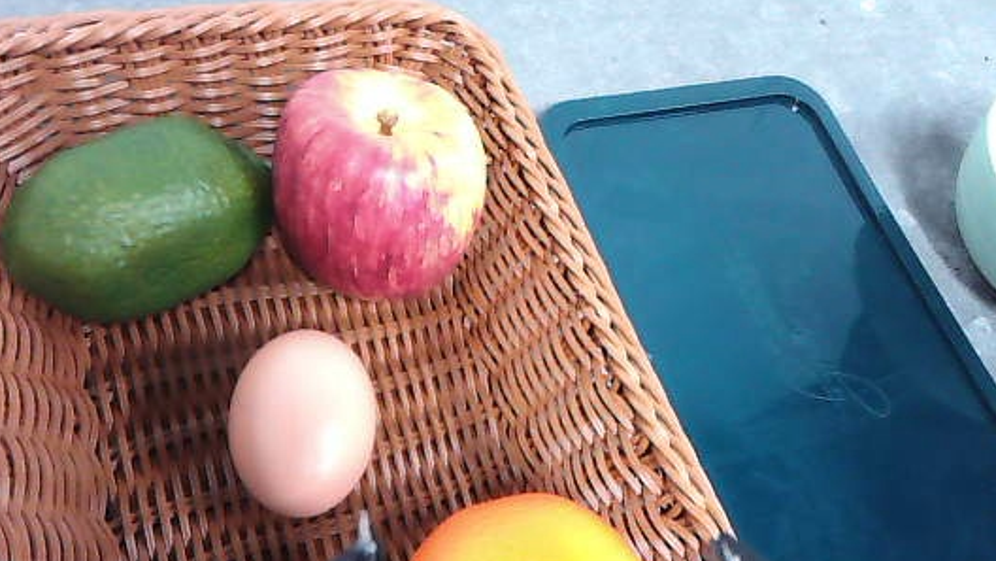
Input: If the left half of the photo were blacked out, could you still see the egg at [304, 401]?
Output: No.
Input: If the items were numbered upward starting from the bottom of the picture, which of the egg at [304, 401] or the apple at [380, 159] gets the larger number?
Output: The apple.
